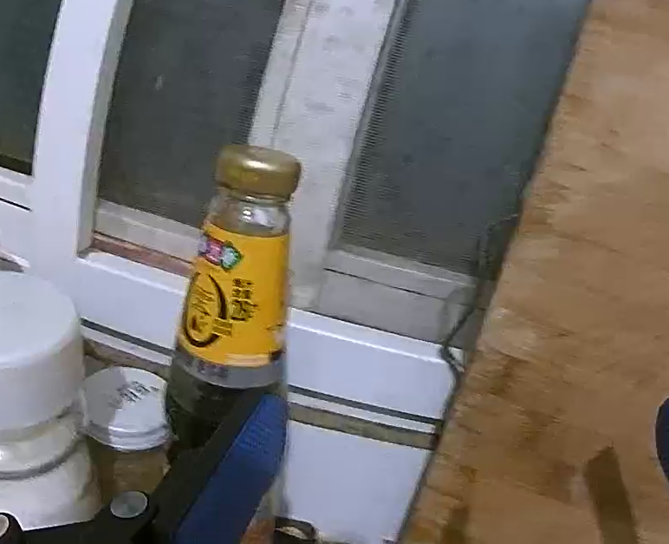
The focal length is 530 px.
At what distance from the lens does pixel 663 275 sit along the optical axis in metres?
0.209

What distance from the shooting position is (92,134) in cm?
26.9

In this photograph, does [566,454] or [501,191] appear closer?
[566,454]

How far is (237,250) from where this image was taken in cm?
19.3

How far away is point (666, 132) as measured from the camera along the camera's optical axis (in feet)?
0.669

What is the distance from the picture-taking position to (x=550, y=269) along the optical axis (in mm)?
234

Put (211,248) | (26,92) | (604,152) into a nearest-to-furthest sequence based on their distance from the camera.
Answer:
1. (211,248)
2. (604,152)
3. (26,92)

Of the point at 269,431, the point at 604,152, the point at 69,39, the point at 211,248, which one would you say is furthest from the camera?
the point at 69,39

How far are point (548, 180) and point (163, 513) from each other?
216 millimetres

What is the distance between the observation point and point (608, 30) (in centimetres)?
21.2

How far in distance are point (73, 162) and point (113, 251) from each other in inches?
2.32

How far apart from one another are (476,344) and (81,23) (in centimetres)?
27.0

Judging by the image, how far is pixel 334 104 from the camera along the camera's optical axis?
10.34 inches

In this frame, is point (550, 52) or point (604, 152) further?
point (550, 52)

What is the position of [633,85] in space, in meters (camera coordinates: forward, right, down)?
(0.209, 0.136, -0.088)

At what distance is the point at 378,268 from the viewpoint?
33.0 cm

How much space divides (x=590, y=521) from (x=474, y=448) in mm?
74

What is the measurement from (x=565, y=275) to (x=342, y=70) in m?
0.150

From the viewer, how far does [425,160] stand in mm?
291

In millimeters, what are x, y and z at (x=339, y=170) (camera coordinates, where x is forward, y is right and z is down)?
(274, 2, -52)

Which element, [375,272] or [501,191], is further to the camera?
[375,272]

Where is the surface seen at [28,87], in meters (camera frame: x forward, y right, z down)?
(0.307, -0.218, -0.118)

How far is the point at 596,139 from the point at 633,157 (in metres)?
0.020
